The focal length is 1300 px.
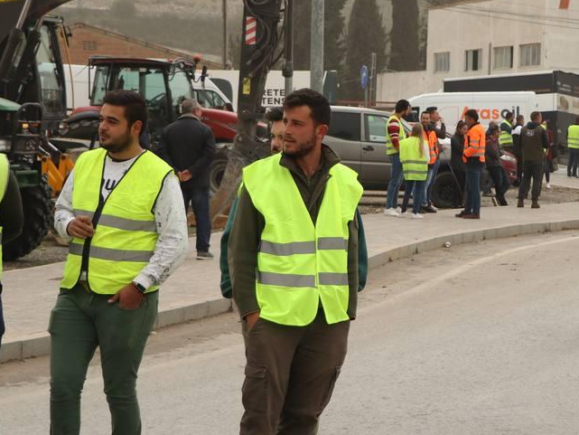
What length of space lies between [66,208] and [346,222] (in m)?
1.42

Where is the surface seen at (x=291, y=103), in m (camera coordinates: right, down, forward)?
(0.01, -0.48, 5.47)

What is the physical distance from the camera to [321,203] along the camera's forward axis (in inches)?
217

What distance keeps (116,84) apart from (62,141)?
307cm

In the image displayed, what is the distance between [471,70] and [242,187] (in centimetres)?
6260

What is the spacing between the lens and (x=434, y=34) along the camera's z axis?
71.1 meters

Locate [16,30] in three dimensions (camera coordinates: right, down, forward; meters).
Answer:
(-3.70, -2.55, 18.07)

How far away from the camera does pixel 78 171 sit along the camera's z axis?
6190 mm

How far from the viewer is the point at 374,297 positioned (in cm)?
1380

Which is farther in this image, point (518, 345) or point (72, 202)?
point (518, 345)

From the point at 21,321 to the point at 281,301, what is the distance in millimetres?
6079

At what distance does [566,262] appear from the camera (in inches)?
670

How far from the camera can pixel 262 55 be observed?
1808cm

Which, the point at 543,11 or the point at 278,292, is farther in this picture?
the point at 543,11

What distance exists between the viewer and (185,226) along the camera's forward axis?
239 inches

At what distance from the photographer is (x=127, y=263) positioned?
6053mm

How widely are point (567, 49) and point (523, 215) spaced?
36.2 meters

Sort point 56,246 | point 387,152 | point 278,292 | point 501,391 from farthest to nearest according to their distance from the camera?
point 387,152 > point 56,246 > point 501,391 > point 278,292

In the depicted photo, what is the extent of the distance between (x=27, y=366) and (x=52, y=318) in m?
3.87

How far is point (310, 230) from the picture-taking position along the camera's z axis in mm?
5494

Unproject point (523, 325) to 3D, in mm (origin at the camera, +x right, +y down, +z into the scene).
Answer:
(2113, 975, 11623)

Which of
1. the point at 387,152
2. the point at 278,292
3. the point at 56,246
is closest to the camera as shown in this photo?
the point at 278,292
